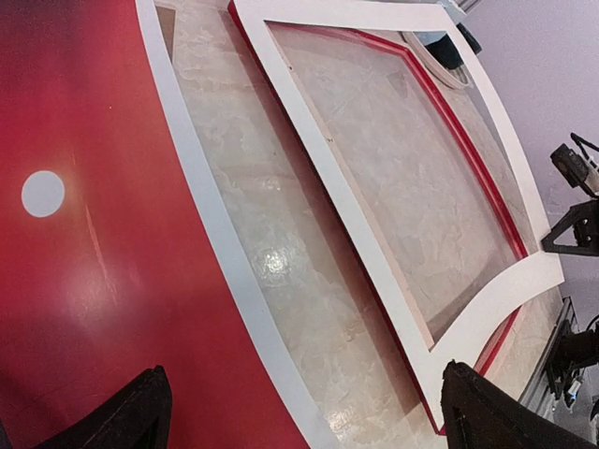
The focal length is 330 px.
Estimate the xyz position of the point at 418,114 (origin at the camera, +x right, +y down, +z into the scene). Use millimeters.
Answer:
(159, -148, 409)

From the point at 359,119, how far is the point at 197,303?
9.58 inches

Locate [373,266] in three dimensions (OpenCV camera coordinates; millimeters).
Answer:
(53, 30, 234)

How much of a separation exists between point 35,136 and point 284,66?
210 mm

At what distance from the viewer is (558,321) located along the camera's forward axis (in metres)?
0.452

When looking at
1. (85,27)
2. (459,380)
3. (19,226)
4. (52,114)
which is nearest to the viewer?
(459,380)

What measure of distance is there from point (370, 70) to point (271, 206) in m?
0.275

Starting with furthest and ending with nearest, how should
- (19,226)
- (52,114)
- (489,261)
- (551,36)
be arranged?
(551,36) → (489,261) → (52,114) → (19,226)

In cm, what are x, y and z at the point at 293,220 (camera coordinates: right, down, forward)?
(-0.5, -0.3, 21.7)

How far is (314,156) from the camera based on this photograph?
0.248m

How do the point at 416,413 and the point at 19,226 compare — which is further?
the point at 416,413

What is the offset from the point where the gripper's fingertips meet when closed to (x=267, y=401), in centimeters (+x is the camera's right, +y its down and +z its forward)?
(-1.8, 3.9, 5.7)

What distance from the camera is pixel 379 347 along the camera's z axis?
0.213 m

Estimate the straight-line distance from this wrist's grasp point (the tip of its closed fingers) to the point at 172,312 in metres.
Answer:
0.082

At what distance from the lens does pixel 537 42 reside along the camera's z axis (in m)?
0.531

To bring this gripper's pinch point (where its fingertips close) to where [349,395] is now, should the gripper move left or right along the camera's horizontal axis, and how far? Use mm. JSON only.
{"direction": "right", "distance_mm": 29}

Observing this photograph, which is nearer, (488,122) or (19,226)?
(19,226)

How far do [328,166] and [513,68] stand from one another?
2.172 feet

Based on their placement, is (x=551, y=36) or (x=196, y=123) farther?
(x=551, y=36)

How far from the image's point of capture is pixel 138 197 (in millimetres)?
160

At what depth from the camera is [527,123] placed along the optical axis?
1.946 feet

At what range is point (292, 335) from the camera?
18.2 cm

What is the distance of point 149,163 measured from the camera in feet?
0.560

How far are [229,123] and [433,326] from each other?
0.224 m

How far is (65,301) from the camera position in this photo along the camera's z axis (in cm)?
12.0

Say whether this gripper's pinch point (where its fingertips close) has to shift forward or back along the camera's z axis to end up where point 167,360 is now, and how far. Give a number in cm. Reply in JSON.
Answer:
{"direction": "forward", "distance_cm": 4.1}

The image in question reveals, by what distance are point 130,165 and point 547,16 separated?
33.59 inches
